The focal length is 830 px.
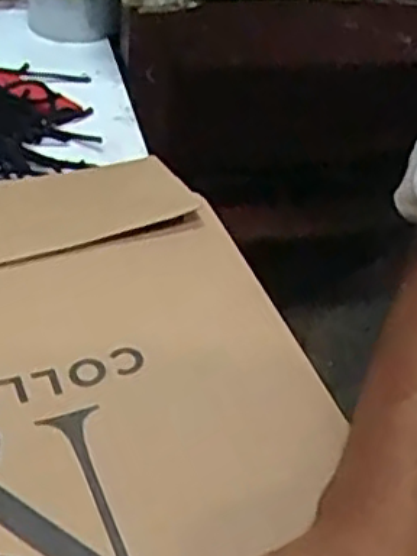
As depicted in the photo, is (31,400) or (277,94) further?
(277,94)

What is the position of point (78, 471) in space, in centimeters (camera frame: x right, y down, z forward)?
(-5.9, 8.7, 38.1)

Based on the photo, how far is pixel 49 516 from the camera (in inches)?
14.34

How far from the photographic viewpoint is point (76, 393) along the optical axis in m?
0.412

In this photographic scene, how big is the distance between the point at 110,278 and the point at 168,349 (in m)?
0.060

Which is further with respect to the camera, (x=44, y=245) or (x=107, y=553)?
(x=44, y=245)

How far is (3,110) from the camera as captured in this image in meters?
0.619

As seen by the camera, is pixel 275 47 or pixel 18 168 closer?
pixel 18 168

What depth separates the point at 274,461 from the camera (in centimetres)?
40.2

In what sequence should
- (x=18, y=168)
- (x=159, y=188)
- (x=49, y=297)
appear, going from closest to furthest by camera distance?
(x=49, y=297) < (x=159, y=188) < (x=18, y=168)

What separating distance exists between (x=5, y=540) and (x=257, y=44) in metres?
0.510

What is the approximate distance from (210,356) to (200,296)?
4.4cm

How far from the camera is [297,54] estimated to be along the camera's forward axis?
0.752 meters

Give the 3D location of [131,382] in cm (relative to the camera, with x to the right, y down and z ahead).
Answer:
(-3.9, 5.3, 42.2)

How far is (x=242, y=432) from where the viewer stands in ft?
1.344

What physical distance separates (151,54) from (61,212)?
0.897ft

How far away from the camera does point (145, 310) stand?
46.2cm

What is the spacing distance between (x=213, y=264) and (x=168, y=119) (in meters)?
0.331

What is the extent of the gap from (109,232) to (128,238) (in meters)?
0.013

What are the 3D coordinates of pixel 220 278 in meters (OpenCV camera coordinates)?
(0.007, 0.000, 0.478)

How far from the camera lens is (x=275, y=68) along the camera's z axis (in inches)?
29.81

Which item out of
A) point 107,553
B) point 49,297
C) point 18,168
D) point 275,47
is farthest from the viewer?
point 275,47

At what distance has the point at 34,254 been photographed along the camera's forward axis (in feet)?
1.536
